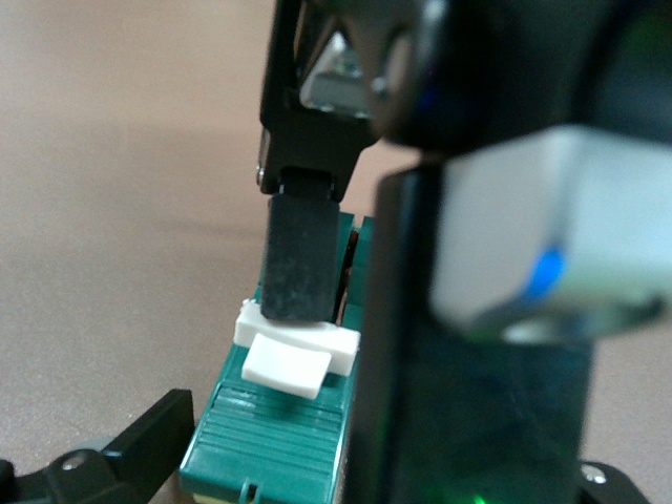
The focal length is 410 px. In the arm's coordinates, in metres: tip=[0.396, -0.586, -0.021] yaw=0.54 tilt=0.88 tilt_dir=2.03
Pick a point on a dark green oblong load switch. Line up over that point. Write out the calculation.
Dark green oblong load switch: at (268, 431)
Where the gripper would land: (313, 410)
Error right in the picture ≈ -0.014 m
Error up in the picture ≈ -0.025 m
Picture right, in the arm's axes = (cos(yaw), sin(yaw)) = (cos(0.54), sin(0.54)) = (0.858, 0.514)
Picture up, in the arm's axes = (-sin(yaw), cos(yaw)) = (-0.514, 0.858)
Move = error right × picture right + error up × picture up = -0.014 × (0.858, 0.514) + (-0.025) × (-0.514, 0.858) = (0.001, -0.029) m
New position = tip + move = (0.396, -0.586) + (0.001, -0.029) = (0.397, -0.615) m
Distance to move = √(0.001² + (-0.029)²) = 0.029 m
Already lined up (within 0.02 m)? 0.029 ≥ 0.02, so no
